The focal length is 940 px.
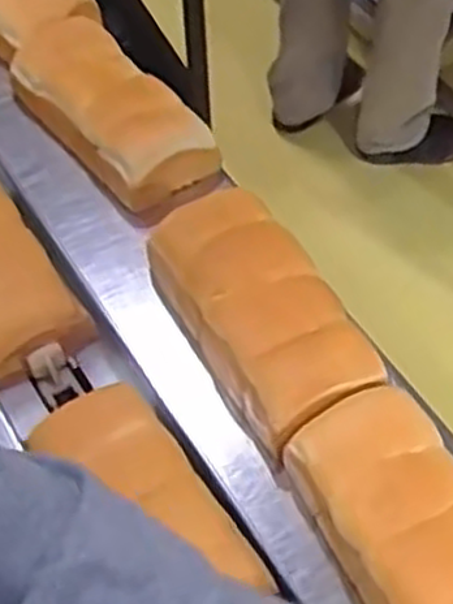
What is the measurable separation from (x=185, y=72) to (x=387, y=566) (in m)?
1.388

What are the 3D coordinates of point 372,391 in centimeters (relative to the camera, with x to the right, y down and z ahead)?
(9.4, 5.7, 60.1)

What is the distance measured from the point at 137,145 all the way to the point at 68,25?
159 millimetres

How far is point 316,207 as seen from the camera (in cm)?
206.2

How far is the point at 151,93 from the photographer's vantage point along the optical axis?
0.774 metres

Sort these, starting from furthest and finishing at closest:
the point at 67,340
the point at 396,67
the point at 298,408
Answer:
the point at 396,67 → the point at 67,340 → the point at 298,408

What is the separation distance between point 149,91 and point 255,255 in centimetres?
20.4

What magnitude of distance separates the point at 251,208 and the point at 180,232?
0.179ft

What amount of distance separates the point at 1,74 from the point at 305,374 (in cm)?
44.2

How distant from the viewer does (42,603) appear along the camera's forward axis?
0.389 m

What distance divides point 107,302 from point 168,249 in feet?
0.247

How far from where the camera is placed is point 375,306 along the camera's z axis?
79.16 inches

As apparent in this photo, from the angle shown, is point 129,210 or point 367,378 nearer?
point 367,378

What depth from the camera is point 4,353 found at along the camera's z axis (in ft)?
2.282

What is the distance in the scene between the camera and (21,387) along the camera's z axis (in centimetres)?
72.1

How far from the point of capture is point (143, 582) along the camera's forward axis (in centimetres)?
39.2

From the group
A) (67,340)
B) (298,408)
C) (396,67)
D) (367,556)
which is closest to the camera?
(367,556)

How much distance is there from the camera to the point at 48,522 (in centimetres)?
39.8

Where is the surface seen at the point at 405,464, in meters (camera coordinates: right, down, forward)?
(0.109, 0.099, 0.569)

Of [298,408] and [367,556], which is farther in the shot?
[298,408]

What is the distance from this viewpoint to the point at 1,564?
1.268ft

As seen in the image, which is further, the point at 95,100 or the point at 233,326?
the point at 95,100

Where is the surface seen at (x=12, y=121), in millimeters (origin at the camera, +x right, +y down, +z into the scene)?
(-186, -157, 829)
